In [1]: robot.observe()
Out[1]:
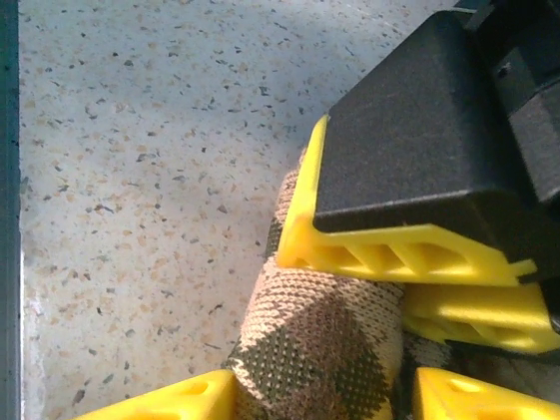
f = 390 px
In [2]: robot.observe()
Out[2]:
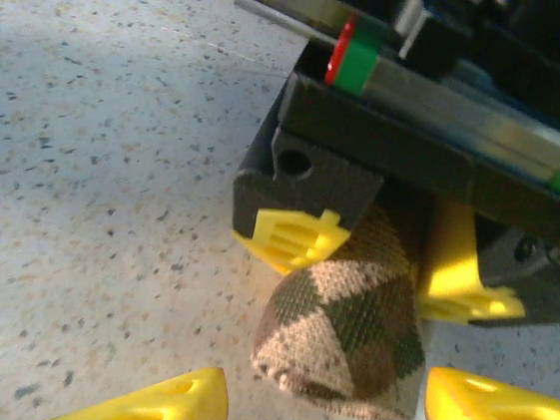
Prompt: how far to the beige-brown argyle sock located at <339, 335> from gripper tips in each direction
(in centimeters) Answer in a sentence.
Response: Measured from the fingertips in the gripper frame, the beige-brown argyle sock located at <339, 335> lies 0.3 cm right, 1.0 cm up and 0.7 cm forward.

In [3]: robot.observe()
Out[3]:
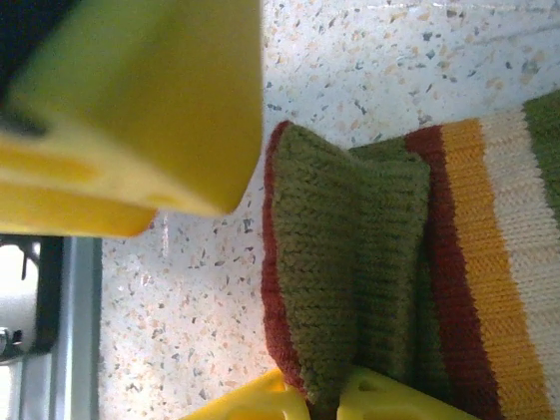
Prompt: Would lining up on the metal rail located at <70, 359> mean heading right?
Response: No

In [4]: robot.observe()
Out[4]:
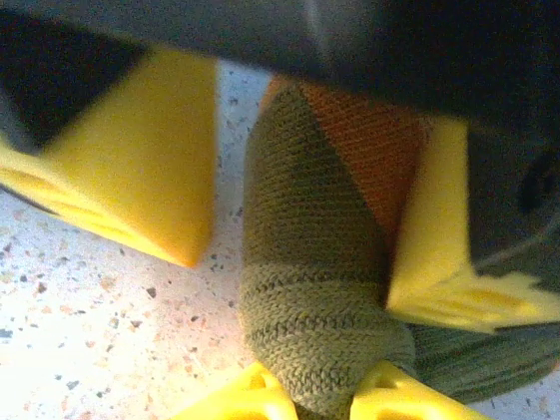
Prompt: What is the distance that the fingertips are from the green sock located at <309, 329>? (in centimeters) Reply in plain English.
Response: Straight-line range from the fingertips to the green sock located at <309, 329>: 2.2 cm.

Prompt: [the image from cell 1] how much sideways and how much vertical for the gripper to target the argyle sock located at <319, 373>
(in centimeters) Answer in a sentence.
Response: For a straight-on approach to the argyle sock located at <319, 373>, shift the end effector 0.2 cm left and 0.9 cm up.

